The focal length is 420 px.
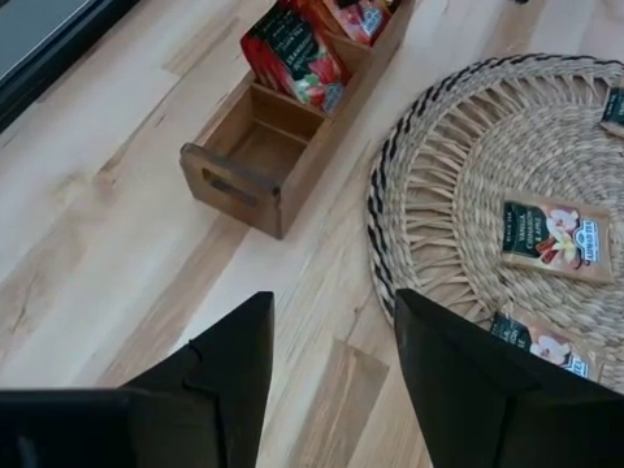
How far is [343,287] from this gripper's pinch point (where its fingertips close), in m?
0.182

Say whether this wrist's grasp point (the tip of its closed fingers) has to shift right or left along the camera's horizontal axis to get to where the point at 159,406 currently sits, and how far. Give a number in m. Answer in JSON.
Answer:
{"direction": "left", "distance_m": 0.022}

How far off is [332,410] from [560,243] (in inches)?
7.83

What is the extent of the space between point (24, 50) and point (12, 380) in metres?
0.272

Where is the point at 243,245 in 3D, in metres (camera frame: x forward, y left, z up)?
(0.301, 0.049, -0.008)

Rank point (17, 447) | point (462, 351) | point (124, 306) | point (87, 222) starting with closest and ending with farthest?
point (17, 447) < point (462, 351) < point (124, 306) < point (87, 222)

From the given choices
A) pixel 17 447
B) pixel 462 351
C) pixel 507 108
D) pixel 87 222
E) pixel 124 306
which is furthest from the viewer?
pixel 507 108

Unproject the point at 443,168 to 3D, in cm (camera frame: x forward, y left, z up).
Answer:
(33.5, -10.4, 5.2)

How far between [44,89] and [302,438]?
0.346m

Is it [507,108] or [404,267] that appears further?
[507,108]

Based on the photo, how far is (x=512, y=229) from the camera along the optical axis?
0.310 meters

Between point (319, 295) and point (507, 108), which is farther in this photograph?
point (507, 108)

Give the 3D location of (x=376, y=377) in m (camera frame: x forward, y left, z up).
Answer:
(0.266, -0.040, -0.091)

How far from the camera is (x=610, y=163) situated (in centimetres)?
34.3

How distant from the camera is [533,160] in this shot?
34.2cm

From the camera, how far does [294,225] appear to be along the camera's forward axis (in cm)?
30.9

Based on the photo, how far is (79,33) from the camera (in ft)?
1.192

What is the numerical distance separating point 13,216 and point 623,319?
435 millimetres

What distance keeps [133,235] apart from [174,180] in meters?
0.053

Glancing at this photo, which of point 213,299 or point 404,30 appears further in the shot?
point 404,30

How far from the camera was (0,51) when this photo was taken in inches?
13.75

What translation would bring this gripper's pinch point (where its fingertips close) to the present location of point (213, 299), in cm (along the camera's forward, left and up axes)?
(17.2, 7.3, -2.4)

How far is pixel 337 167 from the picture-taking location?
33.4 centimetres

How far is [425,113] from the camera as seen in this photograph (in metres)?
0.358

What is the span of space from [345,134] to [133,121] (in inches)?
6.86

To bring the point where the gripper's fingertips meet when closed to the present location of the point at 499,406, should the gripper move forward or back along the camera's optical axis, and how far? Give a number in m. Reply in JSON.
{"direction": "back", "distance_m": 0.049}

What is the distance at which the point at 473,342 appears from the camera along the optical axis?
0.075 m
